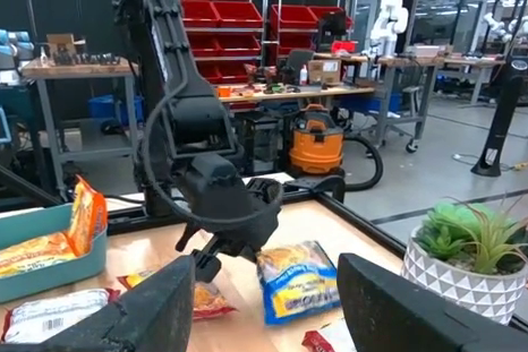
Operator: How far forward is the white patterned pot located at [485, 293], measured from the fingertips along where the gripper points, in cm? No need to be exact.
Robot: 24 centimeters
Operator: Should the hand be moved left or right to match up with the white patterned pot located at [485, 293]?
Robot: right
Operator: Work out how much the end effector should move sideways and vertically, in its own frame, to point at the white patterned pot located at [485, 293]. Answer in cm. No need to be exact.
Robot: right: 27 centimeters, down: 17 centimeters
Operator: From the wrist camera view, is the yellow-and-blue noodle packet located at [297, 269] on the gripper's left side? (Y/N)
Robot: N
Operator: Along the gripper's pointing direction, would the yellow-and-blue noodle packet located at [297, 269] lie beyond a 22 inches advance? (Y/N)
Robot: N
